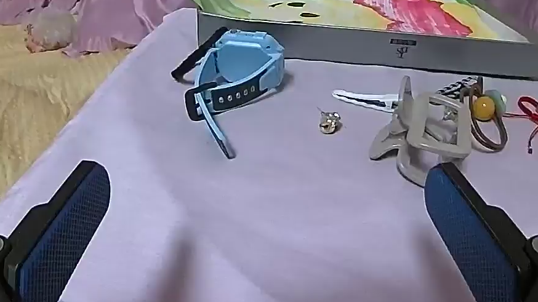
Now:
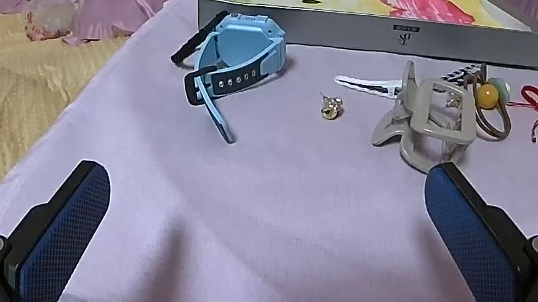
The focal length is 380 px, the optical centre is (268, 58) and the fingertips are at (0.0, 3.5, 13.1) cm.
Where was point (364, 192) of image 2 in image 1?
[363, 205]
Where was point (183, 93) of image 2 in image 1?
[183, 109]
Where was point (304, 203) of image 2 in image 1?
[303, 217]
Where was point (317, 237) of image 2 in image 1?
[317, 249]
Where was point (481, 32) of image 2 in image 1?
[478, 44]
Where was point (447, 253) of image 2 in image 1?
[447, 255]
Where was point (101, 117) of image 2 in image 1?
[102, 131]
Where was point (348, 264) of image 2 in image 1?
[348, 275]
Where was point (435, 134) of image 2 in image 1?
[431, 148]
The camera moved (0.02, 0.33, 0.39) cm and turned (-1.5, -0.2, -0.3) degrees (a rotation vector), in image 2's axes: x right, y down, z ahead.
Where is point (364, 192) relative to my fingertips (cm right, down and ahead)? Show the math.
In image 1: (363, 205)
Lens distortion: too large to triangulate
Estimated depth: about 17.4 cm
Right of the camera: about 4.7 cm
Down from the camera: about 6.6 cm
Offset = (right, down, depth) - fingertips = (4.7, 6.6, 17.4) - (0.0, 3.5, 13.1) = (4.7, 3.1, 4.3) cm
Would closing now pinch that exact spot? no
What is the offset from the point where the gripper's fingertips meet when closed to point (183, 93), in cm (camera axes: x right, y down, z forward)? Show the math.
In image 1: (183, 109)
Lens distortion: small
Without the rotation = (183, 109) rotated by (1.5, 0.2, 0.3) degrees = (184, 98)
Shift in y = 98 - 93 = 5 px, too small to triangulate
Estimated depth: about 25.1 cm
Right of the camera: about -5.8 cm
Down from the camera: about 2.4 cm
Offset = (right, down, depth) - fingertips = (-5.8, 2.4, 25.1) - (0.0, 3.5, 13.1) = (-5.8, -1.1, 12.0) cm
Would closing now pinch that exact spot? no
